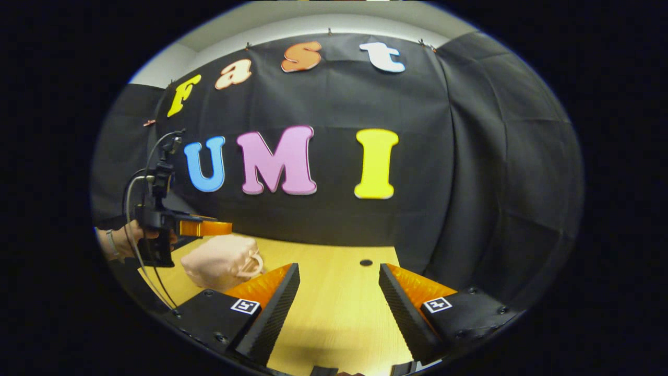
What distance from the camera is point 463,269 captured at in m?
0.48

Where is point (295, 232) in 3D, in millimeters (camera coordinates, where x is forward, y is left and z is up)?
(755, 189, -212)

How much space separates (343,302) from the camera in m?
0.41

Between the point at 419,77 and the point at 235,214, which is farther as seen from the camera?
the point at 235,214

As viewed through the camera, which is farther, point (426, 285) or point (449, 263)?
point (449, 263)

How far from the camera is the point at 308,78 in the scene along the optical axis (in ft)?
1.82

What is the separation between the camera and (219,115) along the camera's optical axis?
23.29 inches

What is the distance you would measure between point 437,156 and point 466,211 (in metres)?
0.30

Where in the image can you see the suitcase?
(221, 261)

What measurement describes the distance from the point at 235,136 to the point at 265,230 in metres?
0.55

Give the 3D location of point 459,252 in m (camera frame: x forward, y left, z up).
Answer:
(0.534, -0.548, -0.298)

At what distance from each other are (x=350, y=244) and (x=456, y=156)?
0.68 metres

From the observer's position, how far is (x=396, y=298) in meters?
0.09

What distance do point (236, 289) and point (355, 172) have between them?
24.15 inches

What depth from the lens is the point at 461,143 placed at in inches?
21.27

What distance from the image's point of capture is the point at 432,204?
2.187 ft

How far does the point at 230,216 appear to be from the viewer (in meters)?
0.76

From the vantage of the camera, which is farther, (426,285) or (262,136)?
(262,136)
